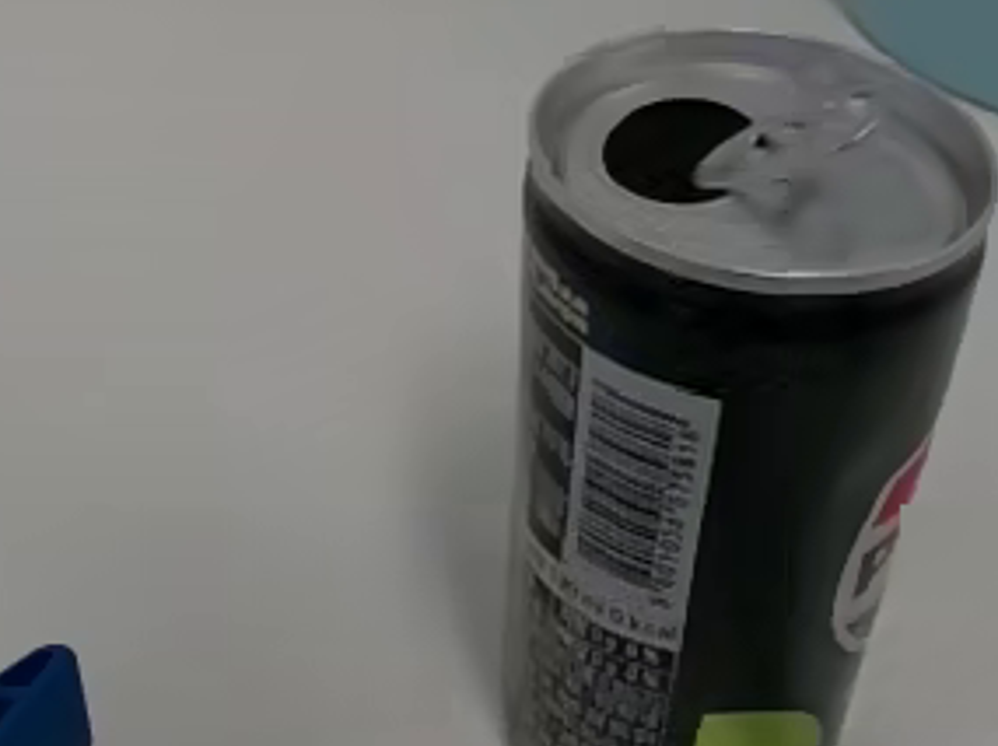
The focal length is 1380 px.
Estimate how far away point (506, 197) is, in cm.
32.6
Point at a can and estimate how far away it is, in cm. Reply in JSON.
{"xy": [723, 453], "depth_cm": 14.6}
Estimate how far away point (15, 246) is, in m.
0.300
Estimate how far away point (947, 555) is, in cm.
24.3
